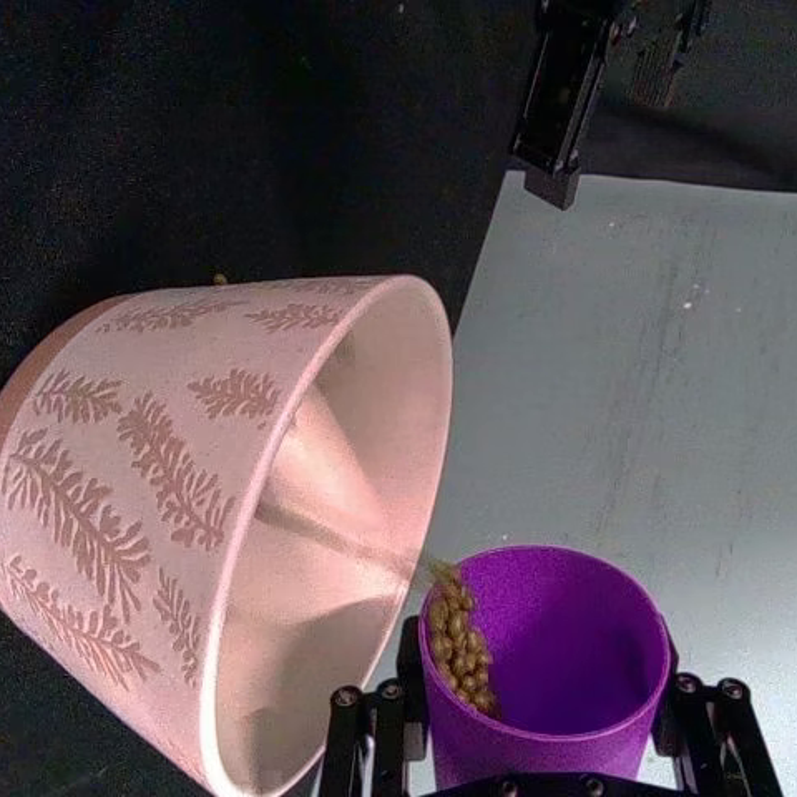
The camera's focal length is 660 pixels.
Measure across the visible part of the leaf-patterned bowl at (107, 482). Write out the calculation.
Physical size ≈ 10.1 cm
Edge pixels: (125, 723), (269, 282)
Size in the image = √((269 − 125)² + (723 − 282)²) = 464 px
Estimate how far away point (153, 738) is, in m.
0.133
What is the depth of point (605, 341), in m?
0.794
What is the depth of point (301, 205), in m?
0.254
